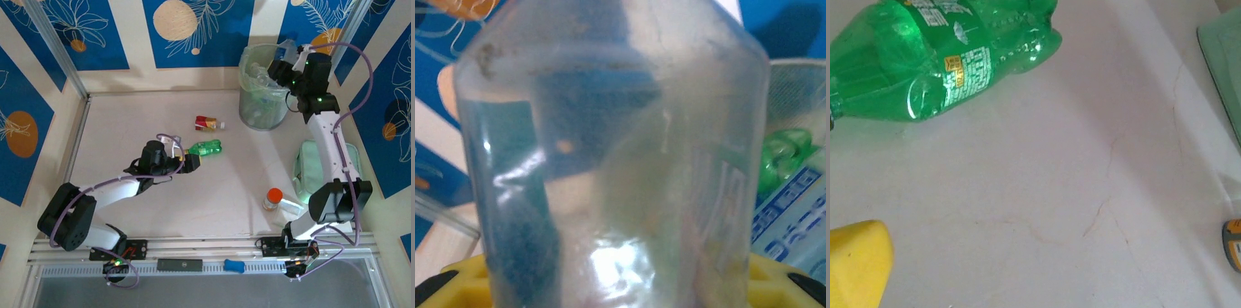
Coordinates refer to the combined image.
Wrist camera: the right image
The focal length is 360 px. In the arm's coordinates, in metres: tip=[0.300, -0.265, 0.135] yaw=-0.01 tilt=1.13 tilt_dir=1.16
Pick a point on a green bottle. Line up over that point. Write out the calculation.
Green bottle: at (936, 61)
Where the gripper would land: (914, 272)
Error right in the image ≈ -0.028 m, ignoring height (the point only appears right of the landing spot because of the viewpoint)
Error up in the image ≈ 0.079 m
Image right, in the arm's axes = (cos(yaw), sin(yaw)) = (cos(-0.01), sin(-0.01)) = (1.000, -0.010)
Image up, in the arm's axes = (-sin(yaw), cos(yaw)) = (0.010, 1.000)
Move = error right × image right + error up × image up = -0.028 × (1.000, -0.010) + 0.079 × (0.010, 1.000) = (-0.027, 0.079) m
New position = tip + move = (0.300, -0.265) + (-0.027, 0.079) = (0.273, -0.186) m
Distance to move = √((-0.027)² + 0.079²) = 0.083 m
Lined up already (within 0.02 m)? 0.083 ≥ 0.02, so no
